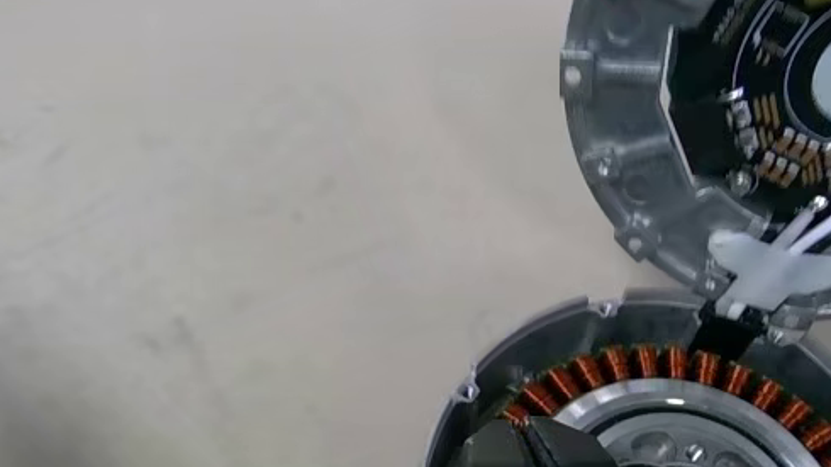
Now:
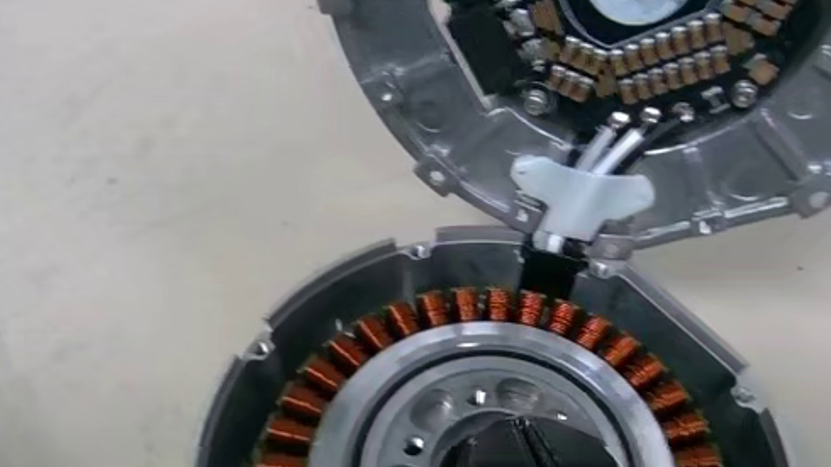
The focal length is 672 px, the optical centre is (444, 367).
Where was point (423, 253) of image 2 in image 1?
[610, 311]
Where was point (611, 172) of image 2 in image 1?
[806, 251]
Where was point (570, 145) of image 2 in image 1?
[768, 223]
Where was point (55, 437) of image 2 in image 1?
[251, 452]
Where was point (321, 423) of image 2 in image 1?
hidden
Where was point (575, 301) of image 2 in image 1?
[748, 364]
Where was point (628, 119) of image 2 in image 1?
[827, 204]
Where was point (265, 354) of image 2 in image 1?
[471, 396]
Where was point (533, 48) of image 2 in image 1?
[747, 135]
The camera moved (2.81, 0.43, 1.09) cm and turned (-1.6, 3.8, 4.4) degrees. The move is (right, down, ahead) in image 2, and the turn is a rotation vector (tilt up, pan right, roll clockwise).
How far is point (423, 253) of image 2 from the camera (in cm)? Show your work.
In image 1: (610, 311)
Lens distortion: small
With the camera's turn undone = (610, 311) rotated by (1.6, -3.8, -4.4) degrees = (558, 282)
Disparity in x = 558 − 423 = 135 px
Pixels from centre = 558 − 444 = 114 px
Depth = (focal length × move right − pixels from centre × move ahead) / disparity = (672 × 2.81 − 114 × 1.09) / 135 = (1888.32 − 124.26) / 135 = 1764.06 / 135 = 13.1 cm
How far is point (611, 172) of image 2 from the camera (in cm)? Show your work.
In image 1: (806, 251)
Lens distortion: small
With the camera's turn undone = (806, 251) rotated by (1.6, -3.8, -4.4) degrees = (742, 211)
Disparity in x = 742 − 611 = 131 px
Pixels from centre = 742 − 444 = 298 px
Depth = (focal length × move right − pixels from centre × move ahead) / disparity = (672 × 2.81 − 298 × 1.09) / 131 = (1888.32 − 324.82) / 131 = 1563.5 / 131 = 11.9 cm
